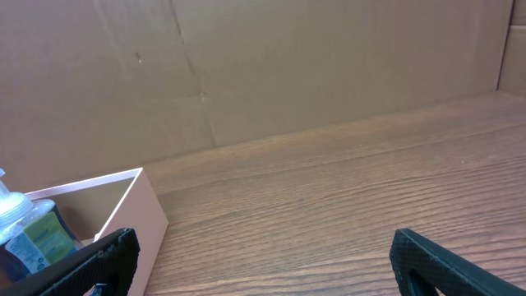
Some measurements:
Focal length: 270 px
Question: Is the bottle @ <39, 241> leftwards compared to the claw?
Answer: Yep

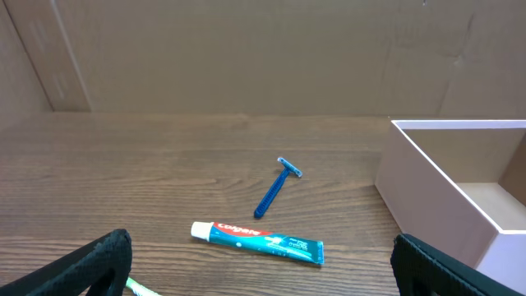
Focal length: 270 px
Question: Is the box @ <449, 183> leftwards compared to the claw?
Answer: Nope

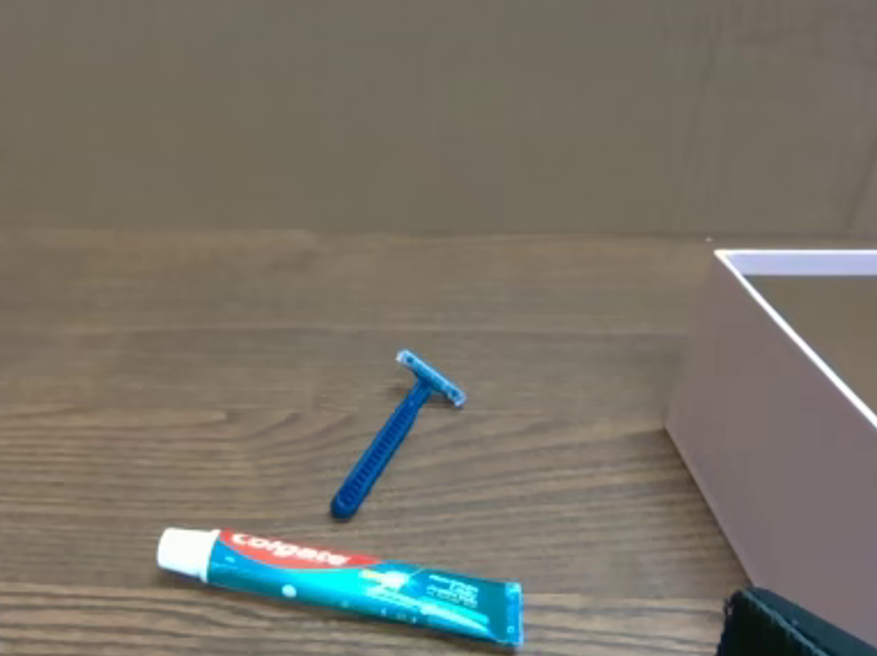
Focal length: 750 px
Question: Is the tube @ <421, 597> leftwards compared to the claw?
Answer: Nope

